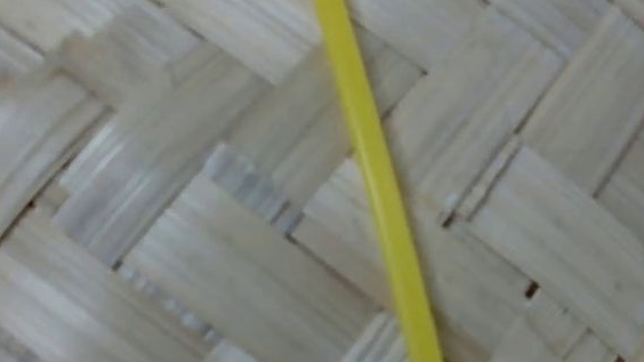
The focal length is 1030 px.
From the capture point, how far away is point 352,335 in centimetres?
11.8

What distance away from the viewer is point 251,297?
11.9cm

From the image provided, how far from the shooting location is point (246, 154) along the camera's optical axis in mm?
124

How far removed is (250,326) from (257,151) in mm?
21

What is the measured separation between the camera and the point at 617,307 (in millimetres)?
120

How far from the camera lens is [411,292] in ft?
0.386

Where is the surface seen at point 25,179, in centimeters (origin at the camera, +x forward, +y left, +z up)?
(12.3, 3.3, 0.0)

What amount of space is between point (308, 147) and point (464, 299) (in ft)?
0.084

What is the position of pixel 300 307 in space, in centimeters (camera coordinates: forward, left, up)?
(11.9, 0.2, -1.5)

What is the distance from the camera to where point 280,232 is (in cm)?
12.1

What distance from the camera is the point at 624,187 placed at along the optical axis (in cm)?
12.5

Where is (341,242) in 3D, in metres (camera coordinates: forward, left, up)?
(0.121, -0.002, -0.007)

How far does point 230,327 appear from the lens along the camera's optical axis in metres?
0.119

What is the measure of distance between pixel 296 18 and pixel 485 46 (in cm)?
2.4

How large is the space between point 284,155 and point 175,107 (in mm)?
14

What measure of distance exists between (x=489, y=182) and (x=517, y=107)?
0.035ft

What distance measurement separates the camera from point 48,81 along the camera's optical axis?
12.7 cm

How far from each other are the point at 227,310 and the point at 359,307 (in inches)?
0.59
